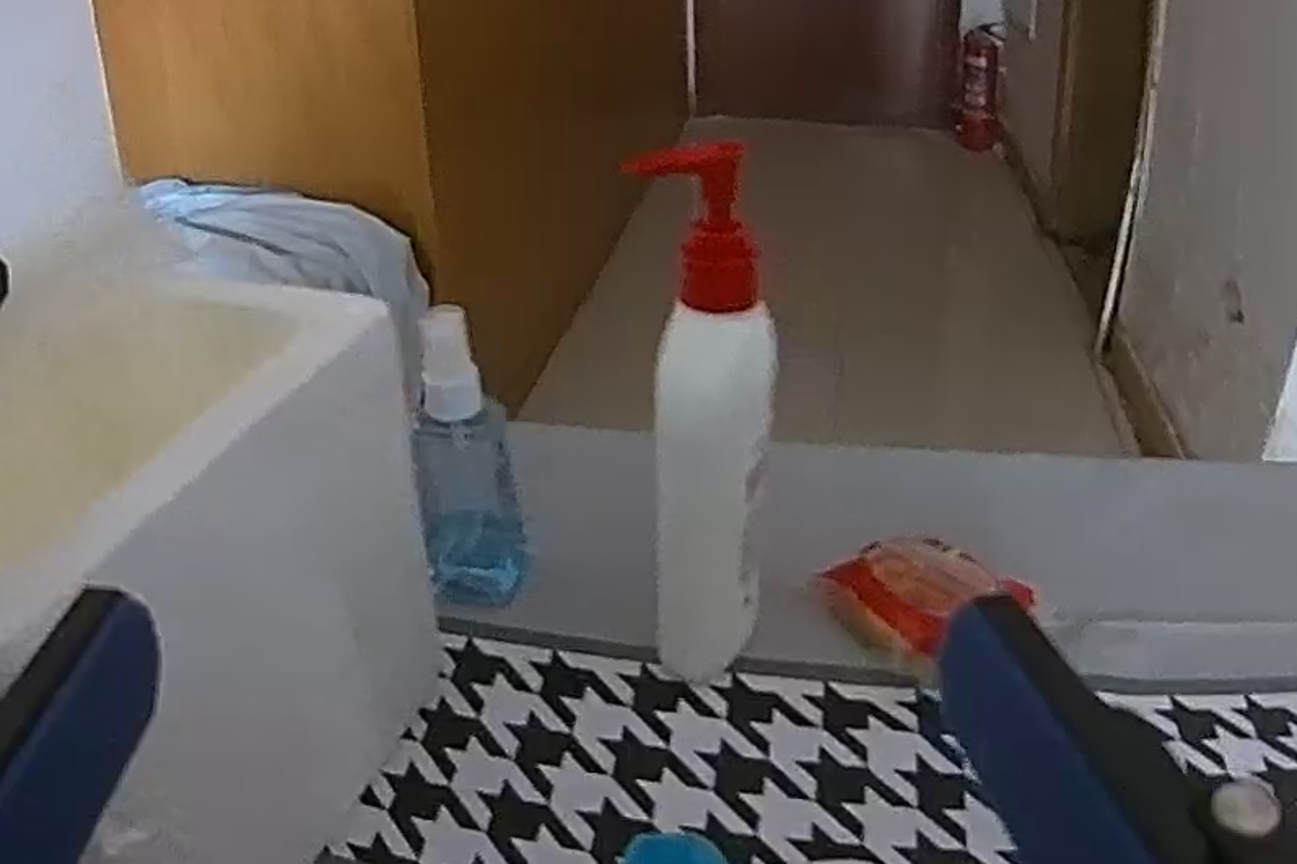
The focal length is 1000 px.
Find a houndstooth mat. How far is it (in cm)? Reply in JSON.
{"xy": [707, 755], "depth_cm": 33.1}
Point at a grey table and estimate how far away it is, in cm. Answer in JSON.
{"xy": [1196, 531], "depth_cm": 40.0}
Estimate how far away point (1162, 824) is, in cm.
6.4
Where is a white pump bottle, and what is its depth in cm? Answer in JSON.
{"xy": [715, 448], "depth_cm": 32.0}
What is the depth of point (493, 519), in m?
0.406
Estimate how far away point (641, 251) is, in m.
2.679
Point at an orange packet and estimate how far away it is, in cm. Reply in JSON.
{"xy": [918, 584], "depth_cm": 36.8}
